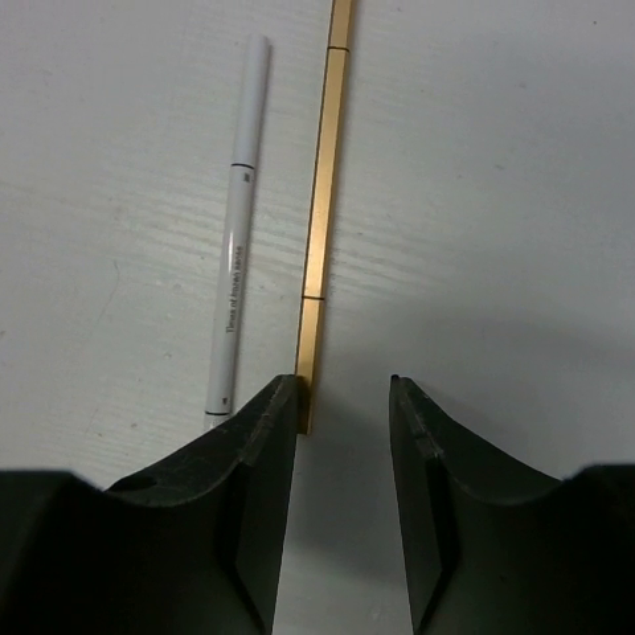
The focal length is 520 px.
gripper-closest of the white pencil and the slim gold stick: the slim gold stick
